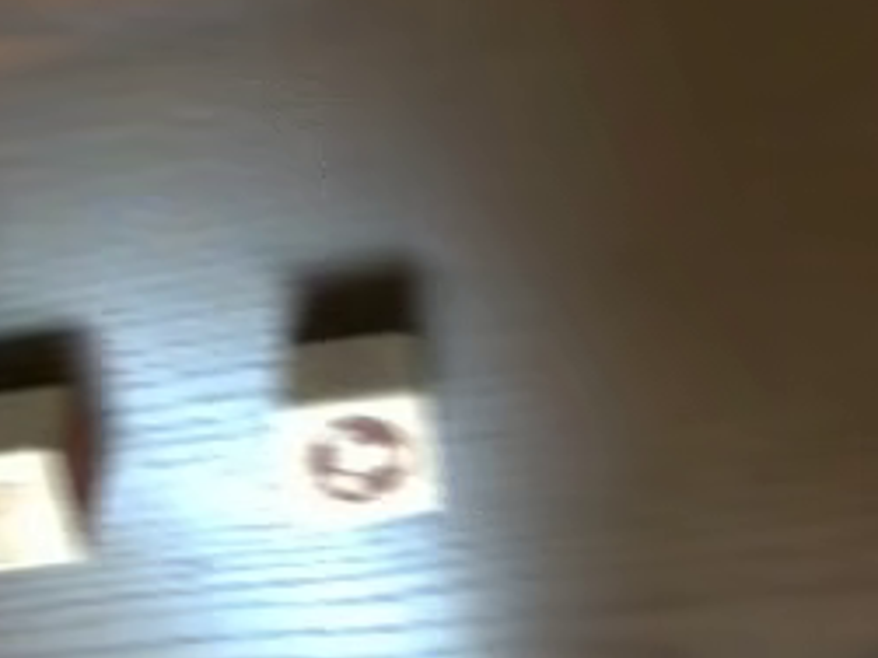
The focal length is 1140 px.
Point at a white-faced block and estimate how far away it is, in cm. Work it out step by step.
Location: (362, 446)
Endpoints: (347, 341), (366, 523)
Size in the image = sqrt((366 - 347)^2 + (523 - 341)^2) = 183 px
Real size ≈ 3.9 cm
Distance from the camera = focal length * real size / size in the image = 1140 * 3.9 / 183 = 24.3 cm
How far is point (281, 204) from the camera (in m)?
0.24
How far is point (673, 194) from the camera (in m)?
0.24
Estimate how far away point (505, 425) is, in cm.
26.5
